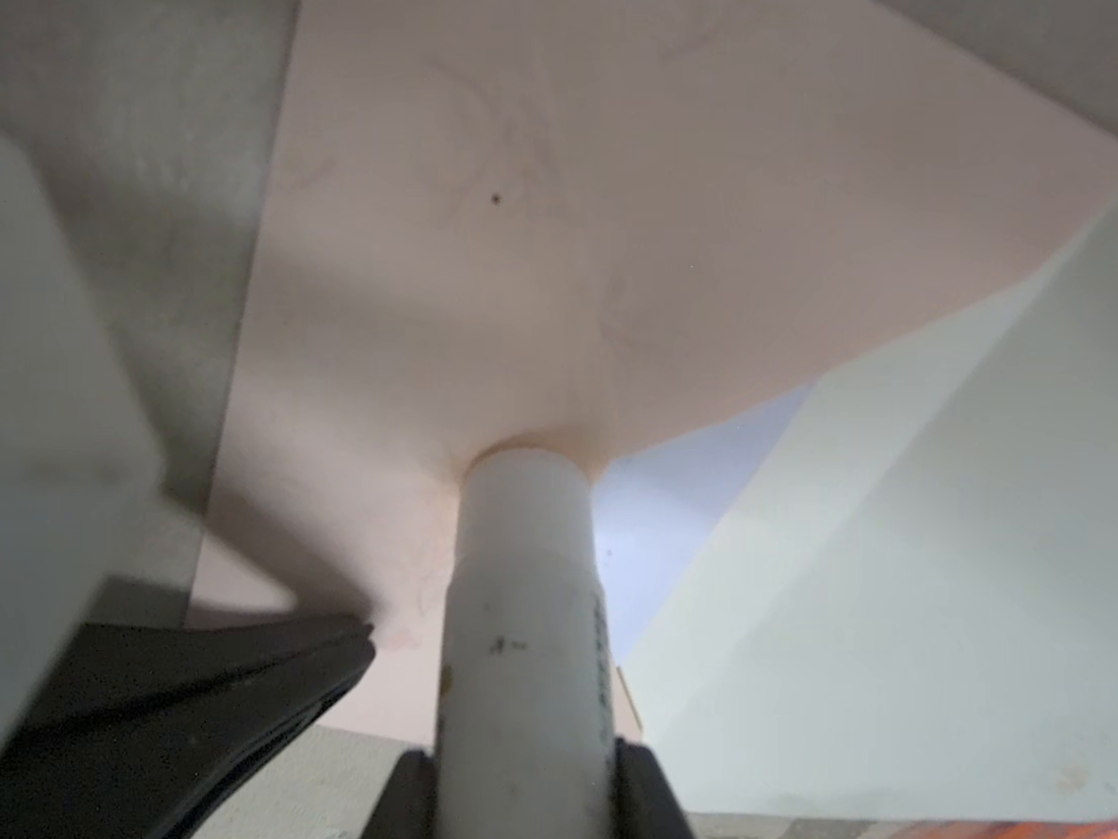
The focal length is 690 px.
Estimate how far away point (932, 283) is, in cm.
10.3
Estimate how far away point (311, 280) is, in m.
0.097
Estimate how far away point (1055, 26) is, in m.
0.085
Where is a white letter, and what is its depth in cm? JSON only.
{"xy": [983, 558], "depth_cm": 13.6}
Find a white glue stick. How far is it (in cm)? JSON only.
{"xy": [521, 605], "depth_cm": 9.5}
